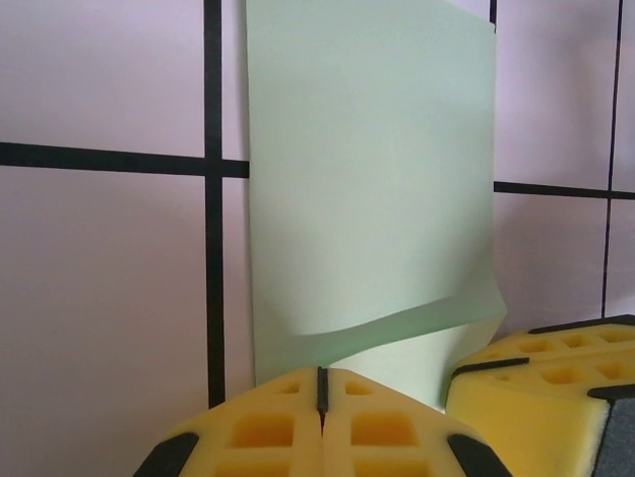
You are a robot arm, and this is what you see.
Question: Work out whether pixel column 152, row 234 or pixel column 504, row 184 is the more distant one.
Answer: Between pixel column 152, row 234 and pixel column 504, row 184, the one lying at greater depth is pixel column 504, row 184.

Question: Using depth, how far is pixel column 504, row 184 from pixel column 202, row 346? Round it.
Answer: From pixel column 504, row 184 to pixel column 202, row 346 it is 12 centimetres.

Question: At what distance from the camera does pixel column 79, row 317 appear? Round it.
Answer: The camera is separated from pixel column 79, row 317 by 8 centimetres.

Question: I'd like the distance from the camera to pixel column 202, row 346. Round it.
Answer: Pixel column 202, row 346 is at a depth of 9 centimetres.

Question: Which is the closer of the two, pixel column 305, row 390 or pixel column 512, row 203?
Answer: From the camera's viewpoint, the closer of pixel column 305, row 390 and pixel column 512, row 203 is pixel column 305, row 390.

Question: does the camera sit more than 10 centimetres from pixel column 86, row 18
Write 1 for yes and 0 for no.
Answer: 0

